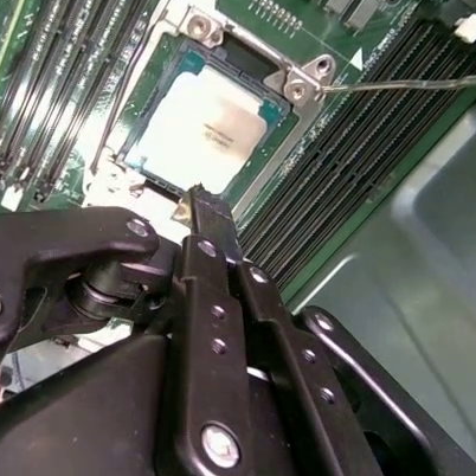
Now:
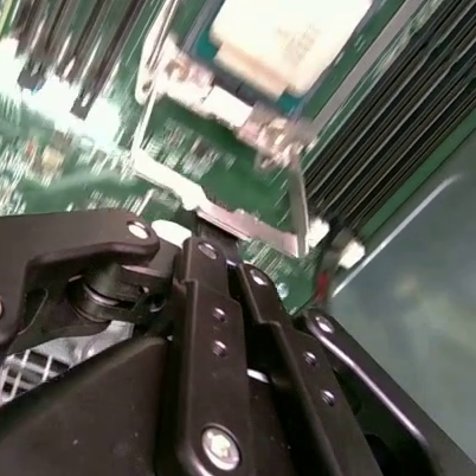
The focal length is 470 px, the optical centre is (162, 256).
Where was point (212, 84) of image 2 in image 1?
[143, 186]
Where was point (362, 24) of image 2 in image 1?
[263, 141]
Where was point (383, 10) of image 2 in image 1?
[280, 128]
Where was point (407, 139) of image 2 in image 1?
[312, 224]
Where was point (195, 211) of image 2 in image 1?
hidden
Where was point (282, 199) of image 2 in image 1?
hidden
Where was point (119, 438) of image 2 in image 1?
on the gripper
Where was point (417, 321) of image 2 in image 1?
hidden
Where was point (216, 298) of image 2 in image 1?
on the gripper
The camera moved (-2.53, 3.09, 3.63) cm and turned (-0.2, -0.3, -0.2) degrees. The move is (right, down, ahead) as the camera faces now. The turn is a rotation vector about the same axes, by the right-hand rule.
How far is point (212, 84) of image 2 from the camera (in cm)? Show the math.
In image 1: (143, 186)
Lens distortion: small
Corrected for the turn = (143, 186) rotated by (0.2, 0.3, 0.2) degrees = (146, 184)
Parallax in y = 184 - 84 = 100 px
Pixels from centre = 184 - 256 = -72 px
Depth = (focal length * move down - pixels from centre * move ahead) / parallax = (470 * 3.09 - (-72) * 3.63) / 100 = (1452.3 - (-261.36)) / 100 = 1713.66 / 100 = 17.1 cm
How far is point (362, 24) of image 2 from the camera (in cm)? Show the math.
In image 1: (263, 141)
Lens distortion: small
Corrected for the turn = (263, 141) rotated by (0.2, 0.3, 0.2) degrees = (266, 139)
Parallax in y = 139 - 24 = 115 px
Pixels from centre = 139 - 256 = -117 px
Depth = (focal length * move down - pixels from centre * move ahead) / parallax = (470 * 3.09 - (-117) * 3.63) / 115 = (1452.3 - (-424.71)) / 115 = 1877.01 / 115 = 16.3 cm
